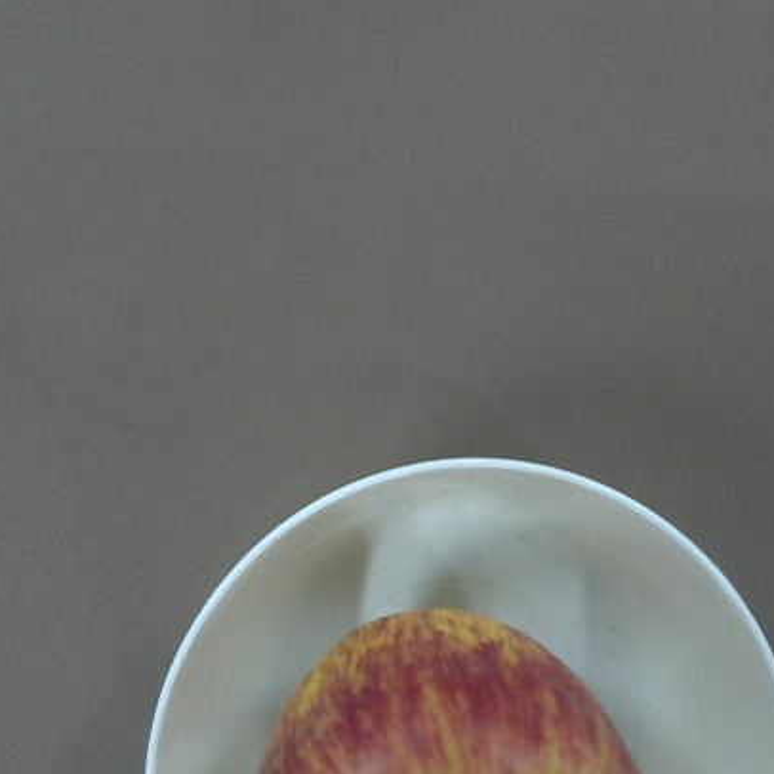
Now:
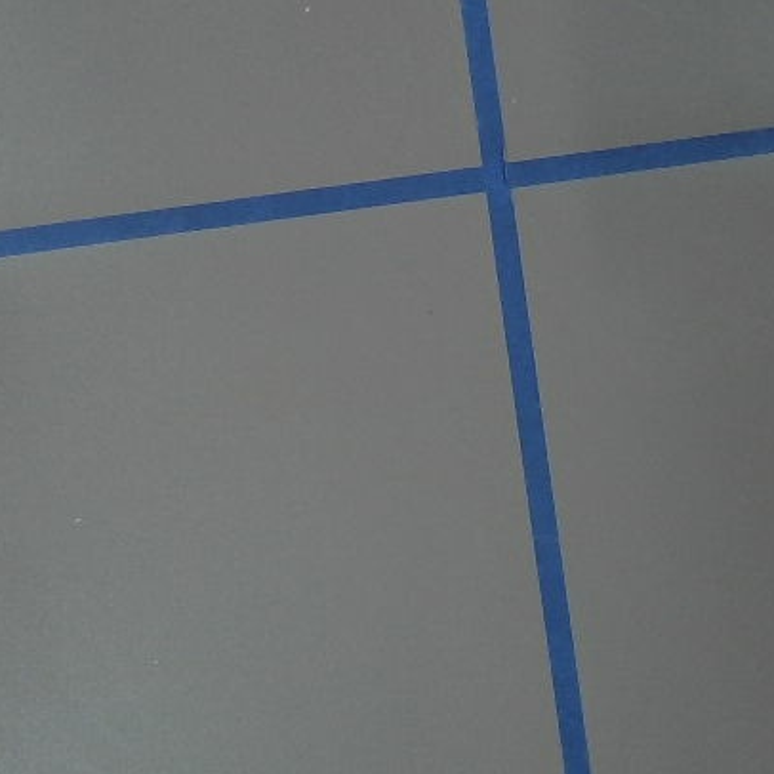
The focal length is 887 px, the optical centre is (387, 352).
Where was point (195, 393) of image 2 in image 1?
out of view
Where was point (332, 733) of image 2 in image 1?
out of view
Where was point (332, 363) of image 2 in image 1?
out of view
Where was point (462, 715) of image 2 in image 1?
out of view
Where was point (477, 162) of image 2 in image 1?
out of view
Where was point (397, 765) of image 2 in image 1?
out of view
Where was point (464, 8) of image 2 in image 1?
out of view
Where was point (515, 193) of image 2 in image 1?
out of view
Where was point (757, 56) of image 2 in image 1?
out of view
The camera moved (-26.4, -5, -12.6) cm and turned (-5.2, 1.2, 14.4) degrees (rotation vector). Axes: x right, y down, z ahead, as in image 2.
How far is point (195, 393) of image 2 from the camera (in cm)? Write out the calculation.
In image 1: out of view, so can't triangulate
Estimated depth ≈ 33.6 cm
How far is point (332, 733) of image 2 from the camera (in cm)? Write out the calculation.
In image 1: out of view, so can't triangulate
Estimated depth ≈ 33.8 cm
